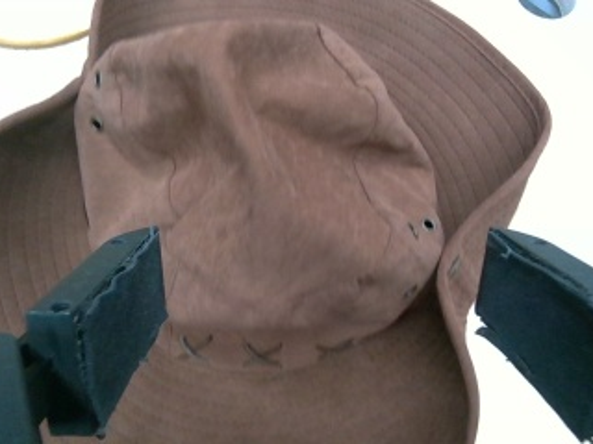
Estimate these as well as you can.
pixel (x=378, y=39) vs pixel (x=219, y=95), which is further away
Return JSON.
=> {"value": "pixel (x=378, y=39)"}
Distance of pixel (x=58, y=124) from the lens? Use centimetres. Return JSON.
=> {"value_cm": 21.8}
Has pixel (x=410, y=376) got more than 30 centimeters of space between it and the camera? Return JSON.
=> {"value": false}
Could you work out the distance between pixel (x=260, y=61) and pixel (x=378, y=39)? Use centimetres. Return JSON.
=> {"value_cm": 14.4}
Tell me the distance between pixel (x=338, y=119) and pixel (x=410, y=376). Use centimetres. Return JSON.
=> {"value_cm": 13.2}
Estimate depth: pixel (x=260, y=61). Use centimetres. Return JSON.
=> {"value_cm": 16.7}
How much distance separates the camera from pixel (x=338, y=119)? Use centimetres. Return JSON.
=> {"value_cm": 18.3}
Distance of pixel (x=239, y=234) from the lens? Use centimetres. Return JSON.
=> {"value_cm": 15.1}
